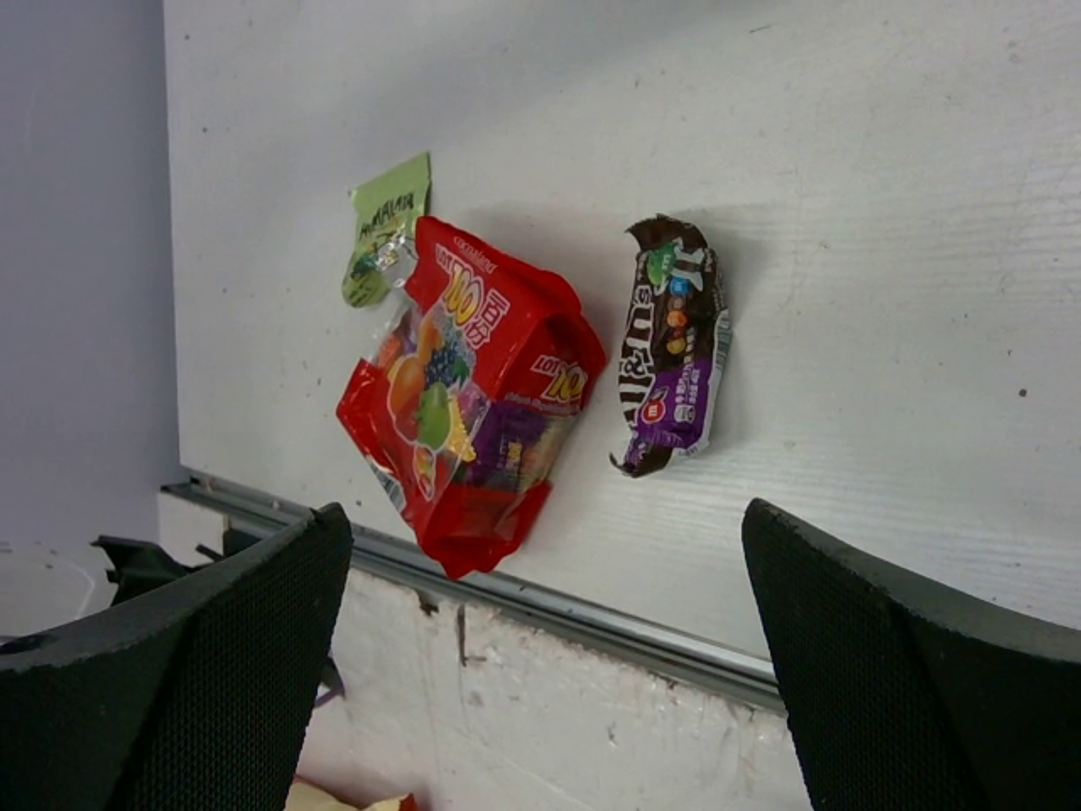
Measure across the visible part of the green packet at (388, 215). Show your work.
True size ≈ 9.0 cm
Edges: (379, 300), (393, 169)
Size in the image = √((393 - 379)² + (300 - 169)²) = 132 px
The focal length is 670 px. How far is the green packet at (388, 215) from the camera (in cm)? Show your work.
Depth = focal length × true size / size in the image = 670 × 9.0 / 132 = 45.7 cm
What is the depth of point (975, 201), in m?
0.231
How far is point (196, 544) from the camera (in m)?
0.722
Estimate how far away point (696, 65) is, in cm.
30.0
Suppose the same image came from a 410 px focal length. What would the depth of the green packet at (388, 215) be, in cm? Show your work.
Depth = focal length × true size / size in the image = 410 × 9.0 / 132 = 28.0 cm
